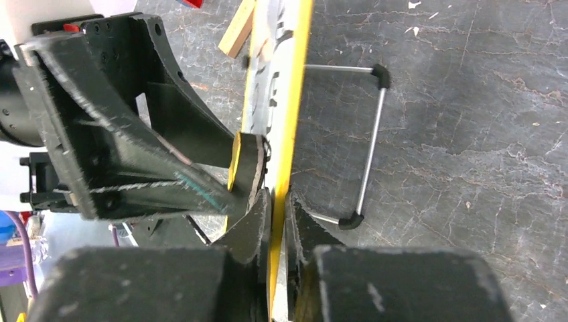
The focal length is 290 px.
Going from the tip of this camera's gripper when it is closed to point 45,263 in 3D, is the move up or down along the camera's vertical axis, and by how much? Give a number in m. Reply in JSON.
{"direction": "down", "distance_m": 0.229}

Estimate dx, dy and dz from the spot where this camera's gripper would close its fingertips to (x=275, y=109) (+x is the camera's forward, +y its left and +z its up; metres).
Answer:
(0.000, 0.002, 0.044)

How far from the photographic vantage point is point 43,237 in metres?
0.724

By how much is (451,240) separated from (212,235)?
0.918ft

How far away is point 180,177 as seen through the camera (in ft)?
0.530

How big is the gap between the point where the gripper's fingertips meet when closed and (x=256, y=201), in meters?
0.027

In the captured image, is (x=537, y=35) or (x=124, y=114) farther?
(x=537, y=35)

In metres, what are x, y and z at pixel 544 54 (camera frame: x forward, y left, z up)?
(0.209, -0.191, 0.078)

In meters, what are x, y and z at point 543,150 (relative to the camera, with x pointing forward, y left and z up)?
(0.206, -0.187, 0.008)

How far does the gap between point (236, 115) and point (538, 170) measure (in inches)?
12.05

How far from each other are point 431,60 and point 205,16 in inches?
12.82

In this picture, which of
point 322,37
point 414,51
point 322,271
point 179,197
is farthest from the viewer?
point 322,37

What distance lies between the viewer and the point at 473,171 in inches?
8.99

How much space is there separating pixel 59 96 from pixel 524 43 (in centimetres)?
30.2

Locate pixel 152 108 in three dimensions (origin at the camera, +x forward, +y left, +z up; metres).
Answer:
(0.203, 0.092, 0.038)

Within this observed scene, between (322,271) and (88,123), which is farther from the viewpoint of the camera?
(88,123)

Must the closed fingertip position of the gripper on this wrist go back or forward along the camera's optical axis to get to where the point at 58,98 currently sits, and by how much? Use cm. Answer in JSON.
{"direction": "back", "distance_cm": 1.8}

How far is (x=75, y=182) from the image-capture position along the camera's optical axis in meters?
0.152

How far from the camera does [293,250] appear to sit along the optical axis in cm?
7.6

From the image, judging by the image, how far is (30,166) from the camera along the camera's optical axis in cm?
36.5

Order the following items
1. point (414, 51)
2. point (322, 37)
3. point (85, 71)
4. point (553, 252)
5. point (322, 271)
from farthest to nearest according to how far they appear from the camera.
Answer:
point (322, 37) → point (414, 51) → point (553, 252) → point (85, 71) → point (322, 271)

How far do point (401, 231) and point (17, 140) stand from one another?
286 mm

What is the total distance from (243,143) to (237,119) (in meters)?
0.208

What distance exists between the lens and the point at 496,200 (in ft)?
0.719

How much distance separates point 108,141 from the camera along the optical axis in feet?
0.502

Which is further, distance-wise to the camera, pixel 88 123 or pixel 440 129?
pixel 440 129

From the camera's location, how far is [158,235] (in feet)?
1.484
